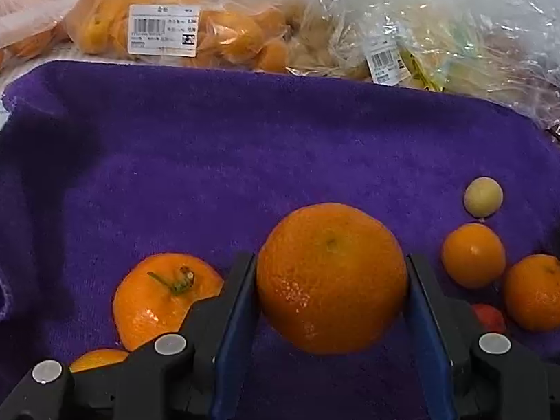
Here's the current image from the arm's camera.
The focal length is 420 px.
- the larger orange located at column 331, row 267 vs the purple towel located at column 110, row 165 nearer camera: larger orange
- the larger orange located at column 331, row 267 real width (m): 0.04
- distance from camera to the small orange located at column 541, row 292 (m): 0.18
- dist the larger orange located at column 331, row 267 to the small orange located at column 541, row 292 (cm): 14
